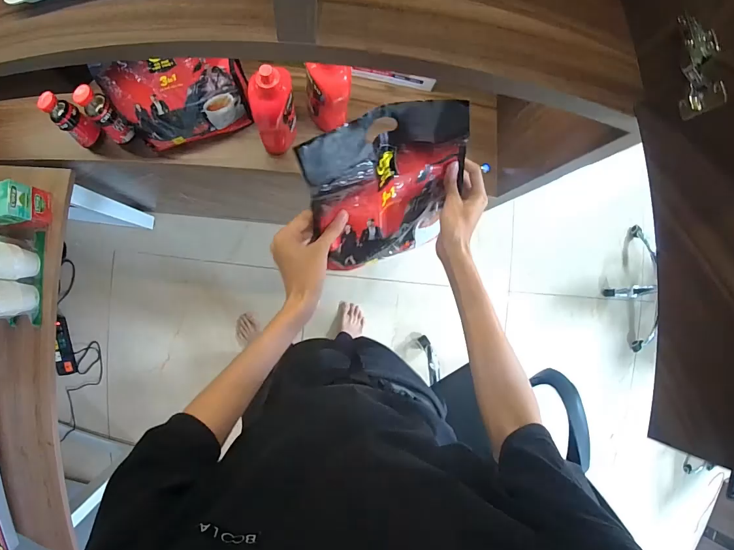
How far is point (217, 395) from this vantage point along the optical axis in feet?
1.317

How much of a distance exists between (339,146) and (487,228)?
3.949 ft

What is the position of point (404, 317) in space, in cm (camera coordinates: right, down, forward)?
(14.2, 16.1, 151.5)

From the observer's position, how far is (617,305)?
163.3 centimetres

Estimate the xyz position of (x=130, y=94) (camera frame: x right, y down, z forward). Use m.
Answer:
(-0.391, -0.294, 0.526)

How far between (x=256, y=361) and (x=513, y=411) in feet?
0.973

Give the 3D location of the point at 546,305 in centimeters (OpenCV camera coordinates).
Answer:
(78.1, 13.9, 162.1)

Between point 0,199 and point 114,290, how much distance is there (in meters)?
0.975

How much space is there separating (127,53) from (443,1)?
12.08 inches

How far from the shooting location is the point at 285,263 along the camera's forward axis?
1.541ft

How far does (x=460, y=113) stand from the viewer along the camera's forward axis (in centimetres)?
44.8

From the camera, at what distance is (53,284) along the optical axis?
2.119 ft

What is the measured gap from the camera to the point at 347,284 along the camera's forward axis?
155.9cm

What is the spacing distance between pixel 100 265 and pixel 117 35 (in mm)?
1379

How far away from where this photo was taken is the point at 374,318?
1.518m

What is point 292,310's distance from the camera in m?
0.457

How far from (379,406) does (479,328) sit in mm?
151

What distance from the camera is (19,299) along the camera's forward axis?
1.788 feet
